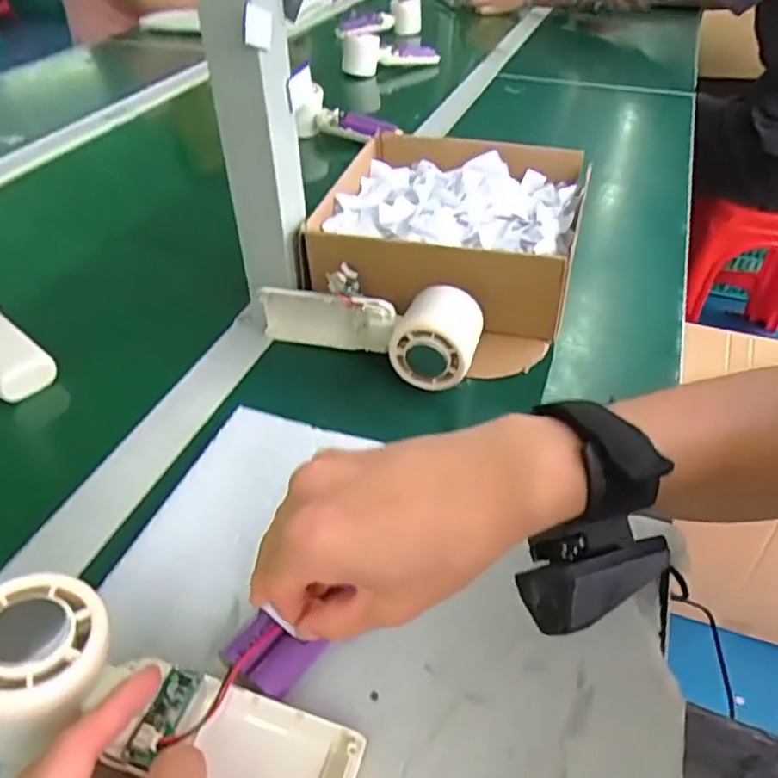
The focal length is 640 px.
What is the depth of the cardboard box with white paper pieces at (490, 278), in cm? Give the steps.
Endpoints: (302, 242), (576, 242)
True span ≈ 23.5 cm
Apparent span = 576 - 302 = 274 px
Distance from the camera = focal length × true span / apparent span = 640 × 23.5 / 274 = 54.9 cm
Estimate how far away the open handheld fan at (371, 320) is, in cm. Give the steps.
Endpoints: (261, 288), (473, 358)
True span ≈ 16.3 cm
Apparent span = √((473 - 261)² + (358 - 288)²) = 223 px
Distance from the camera = focal length × true span / apparent span = 640 × 16.3 / 223 = 46.8 cm
